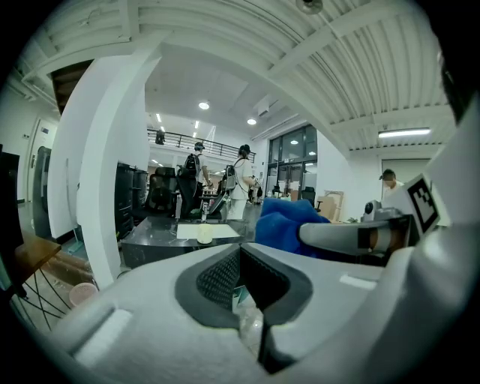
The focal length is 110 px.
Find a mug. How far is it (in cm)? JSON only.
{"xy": [204, 234], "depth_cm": 58.2}
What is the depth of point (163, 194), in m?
1.564
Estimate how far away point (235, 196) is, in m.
1.665
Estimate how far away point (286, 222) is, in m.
0.127
